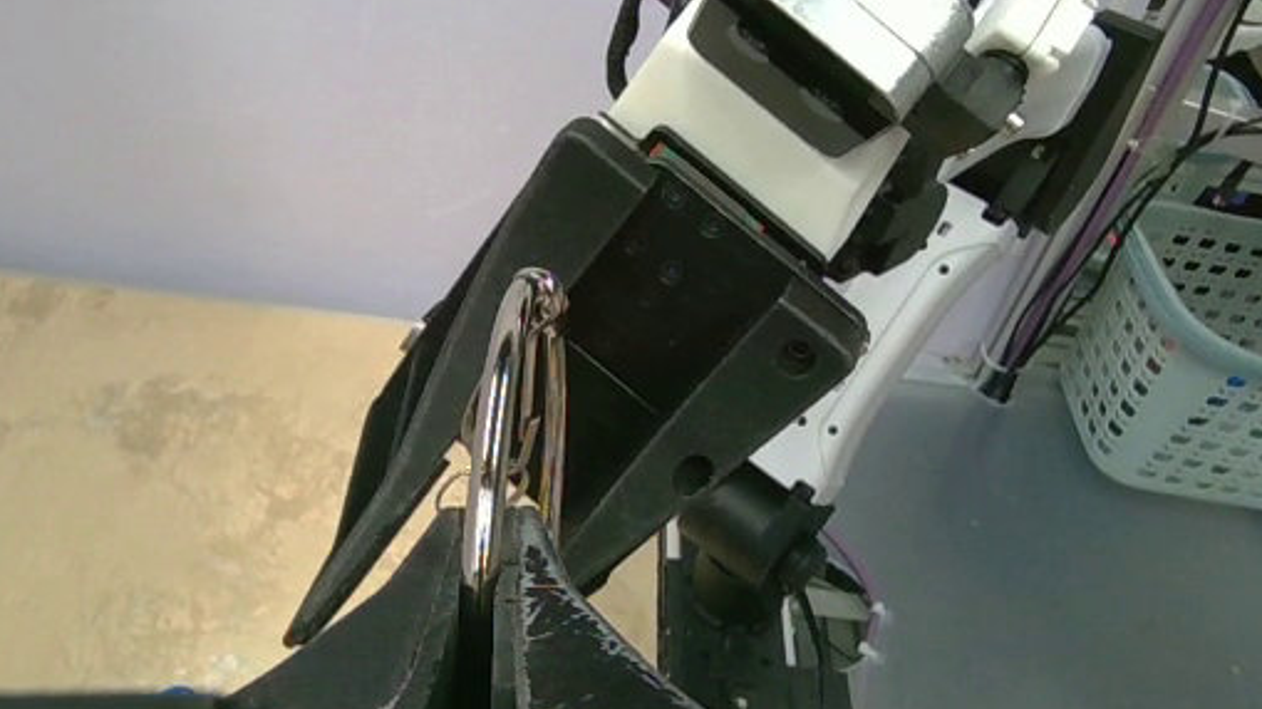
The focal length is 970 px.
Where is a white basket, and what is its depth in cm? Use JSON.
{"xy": [1193, 370], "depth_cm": 69.4}
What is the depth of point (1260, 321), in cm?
82.4
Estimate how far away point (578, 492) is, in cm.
21.6
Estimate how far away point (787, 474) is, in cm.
57.0
